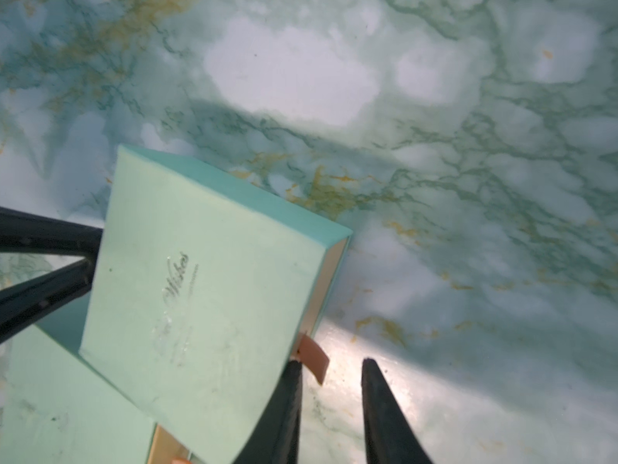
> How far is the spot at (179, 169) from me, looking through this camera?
Around 0.104 metres.
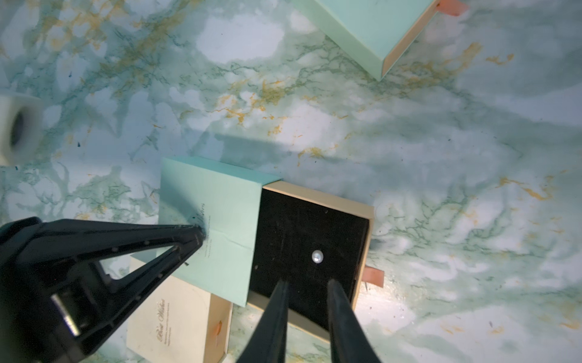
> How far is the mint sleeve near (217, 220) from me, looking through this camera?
Around 0.156 metres.
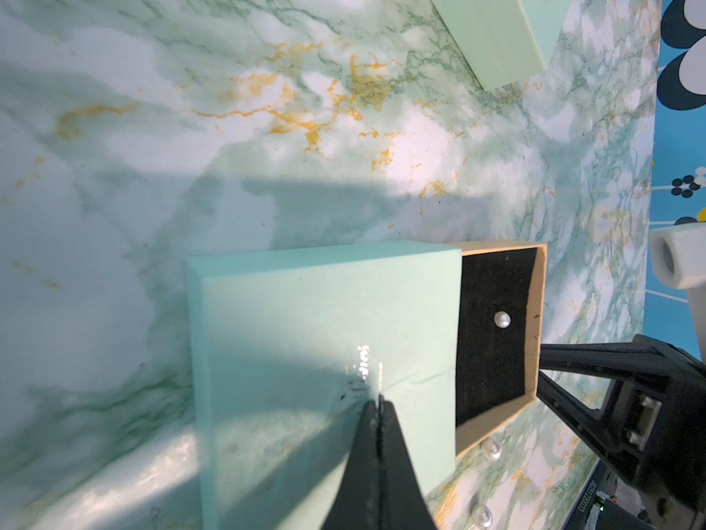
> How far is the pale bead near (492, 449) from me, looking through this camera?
Around 0.205 metres.
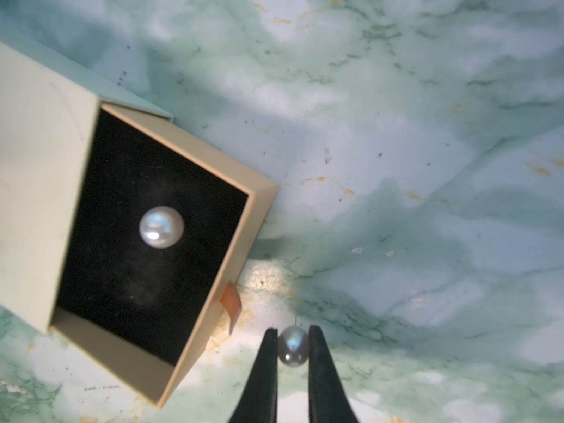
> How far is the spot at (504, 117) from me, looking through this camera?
Around 0.082 metres.
